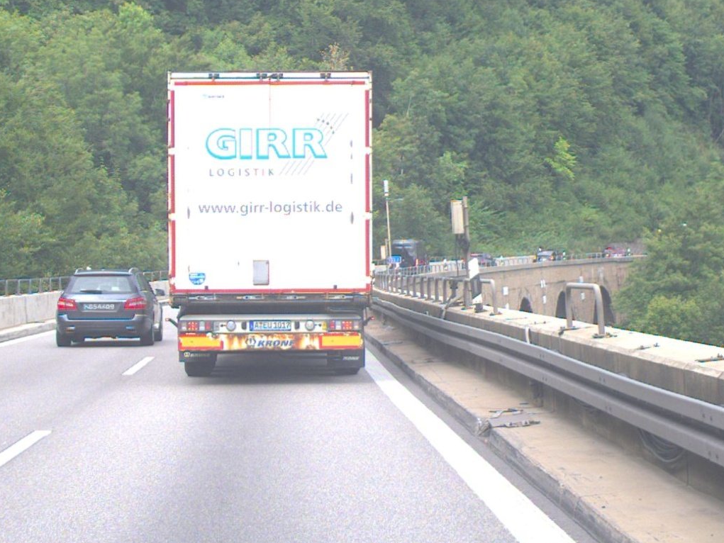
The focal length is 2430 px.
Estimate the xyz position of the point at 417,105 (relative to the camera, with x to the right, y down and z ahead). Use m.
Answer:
(0.67, -2.01, 29.53)

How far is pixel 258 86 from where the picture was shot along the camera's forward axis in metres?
29.6

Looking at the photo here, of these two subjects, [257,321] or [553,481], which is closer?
[553,481]

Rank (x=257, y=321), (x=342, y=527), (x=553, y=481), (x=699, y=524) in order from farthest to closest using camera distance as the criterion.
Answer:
(x=257, y=321)
(x=553, y=481)
(x=342, y=527)
(x=699, y=524)

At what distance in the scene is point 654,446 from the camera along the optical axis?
16165 millimetres

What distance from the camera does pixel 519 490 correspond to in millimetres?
17059

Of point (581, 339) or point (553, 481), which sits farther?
point (581, 339)

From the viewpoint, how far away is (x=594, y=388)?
1908cm

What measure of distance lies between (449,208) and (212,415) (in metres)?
5.20

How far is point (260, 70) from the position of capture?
96.8 feet

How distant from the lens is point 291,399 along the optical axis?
28838 mm

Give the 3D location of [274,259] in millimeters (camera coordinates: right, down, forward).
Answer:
(-1058, -138, 29562)

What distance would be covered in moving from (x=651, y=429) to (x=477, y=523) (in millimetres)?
1345

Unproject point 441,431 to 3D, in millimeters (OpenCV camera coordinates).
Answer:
(756, 1509, 23060)

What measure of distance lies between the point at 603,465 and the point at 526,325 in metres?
10.1

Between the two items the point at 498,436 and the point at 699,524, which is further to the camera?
the point at 498,436

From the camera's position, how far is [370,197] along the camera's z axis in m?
29.6

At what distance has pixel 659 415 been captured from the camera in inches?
598

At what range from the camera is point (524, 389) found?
85.8ft

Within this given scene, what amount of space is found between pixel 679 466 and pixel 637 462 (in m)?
1.71

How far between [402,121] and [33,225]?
50.0 metres

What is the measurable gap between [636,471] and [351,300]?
13.5 metres

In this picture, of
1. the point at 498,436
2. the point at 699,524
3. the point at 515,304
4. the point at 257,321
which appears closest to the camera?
the point at 699,524
